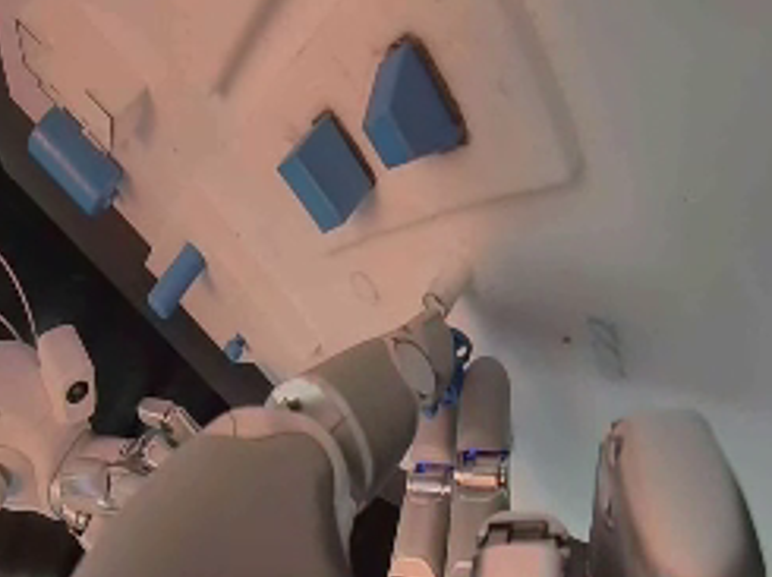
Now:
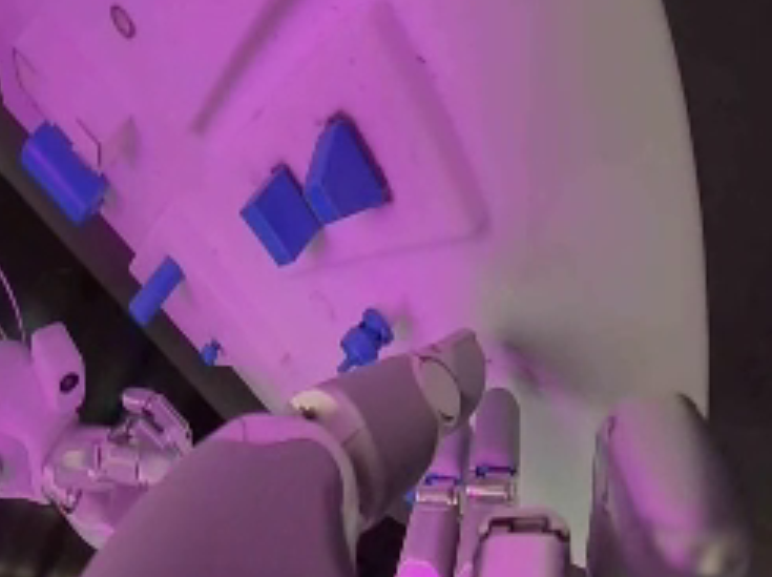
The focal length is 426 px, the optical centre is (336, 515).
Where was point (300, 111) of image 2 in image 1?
[354, 42]
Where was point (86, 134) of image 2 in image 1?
[98, 108]
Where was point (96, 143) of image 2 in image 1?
[108, 118]
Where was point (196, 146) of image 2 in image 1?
[221, 109]
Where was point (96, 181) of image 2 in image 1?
[108, 167]
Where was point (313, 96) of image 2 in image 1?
[371, 20]
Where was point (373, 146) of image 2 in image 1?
[447, 74]
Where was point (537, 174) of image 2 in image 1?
[649, 109]
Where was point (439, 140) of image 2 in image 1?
[530, 66]
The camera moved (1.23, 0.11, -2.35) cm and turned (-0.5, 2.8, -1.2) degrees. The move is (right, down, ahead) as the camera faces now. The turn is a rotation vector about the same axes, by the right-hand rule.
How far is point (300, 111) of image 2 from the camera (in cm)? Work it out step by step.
Same point in image 1: (354, 42)
Lens distortion: too large to triangulate
Depth ≈ 10.0 cm
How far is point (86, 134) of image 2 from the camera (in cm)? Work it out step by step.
Same point in image 1: (98, 108)
Lens distortion: too large to triangulate
Depth ≈ 15.3 cm
